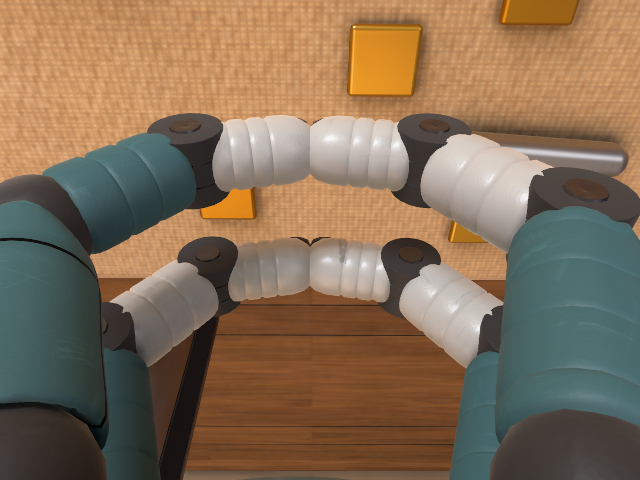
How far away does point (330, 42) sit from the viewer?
25.6cm

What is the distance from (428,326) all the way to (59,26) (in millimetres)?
258

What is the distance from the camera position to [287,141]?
0.329 feet

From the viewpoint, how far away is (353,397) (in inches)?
67.73

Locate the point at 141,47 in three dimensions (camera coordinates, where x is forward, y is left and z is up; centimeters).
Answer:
(25.7, 10.1, 10.8)

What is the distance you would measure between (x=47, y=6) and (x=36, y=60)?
33mm

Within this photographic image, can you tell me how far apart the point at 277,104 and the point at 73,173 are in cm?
20.9

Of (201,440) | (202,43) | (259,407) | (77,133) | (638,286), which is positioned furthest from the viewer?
(201,440)

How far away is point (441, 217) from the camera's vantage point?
0.33 meters

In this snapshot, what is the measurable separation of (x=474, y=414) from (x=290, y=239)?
0.07 m

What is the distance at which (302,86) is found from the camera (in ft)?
0.89

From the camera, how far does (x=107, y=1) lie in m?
0.24

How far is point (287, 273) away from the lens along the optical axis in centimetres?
12.3

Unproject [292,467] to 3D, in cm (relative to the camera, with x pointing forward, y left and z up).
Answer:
(205.6, 12.4, -102.5)

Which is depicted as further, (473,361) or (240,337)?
(240,337)

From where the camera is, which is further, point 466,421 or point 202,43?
point 202,43

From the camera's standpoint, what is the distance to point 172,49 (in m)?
0.26

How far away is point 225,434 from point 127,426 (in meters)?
1.99

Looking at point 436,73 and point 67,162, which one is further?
point 436,73

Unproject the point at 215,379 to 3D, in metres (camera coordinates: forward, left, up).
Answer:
(1.648, 0.377, -0.504)

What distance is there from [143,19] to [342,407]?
5.598ft

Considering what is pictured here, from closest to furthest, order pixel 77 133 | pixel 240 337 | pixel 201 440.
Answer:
pixel 77 133
pixel 240 337
pixel 201 440

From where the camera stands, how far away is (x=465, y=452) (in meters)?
0.08
